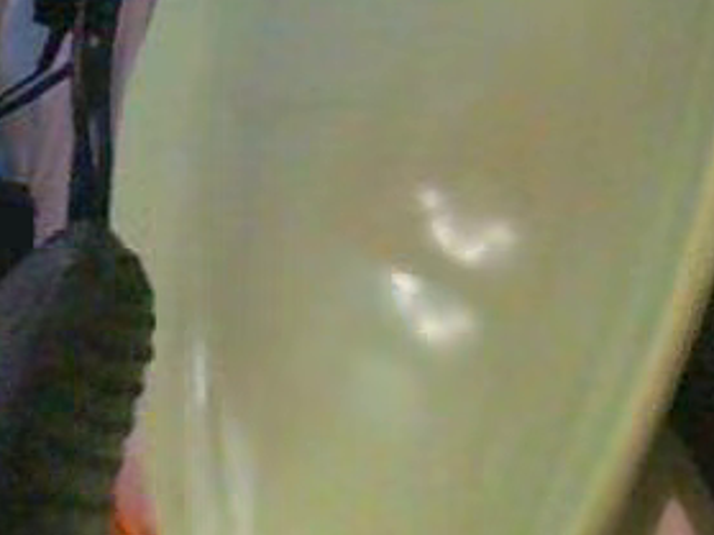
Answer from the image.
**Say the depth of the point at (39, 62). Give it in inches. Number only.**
19.8

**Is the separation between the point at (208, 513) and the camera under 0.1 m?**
No

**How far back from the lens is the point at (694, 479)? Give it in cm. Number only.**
9.8

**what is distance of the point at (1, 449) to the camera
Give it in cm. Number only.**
6.9

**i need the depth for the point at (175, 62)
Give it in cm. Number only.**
27.4

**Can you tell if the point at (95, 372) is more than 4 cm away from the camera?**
Yes

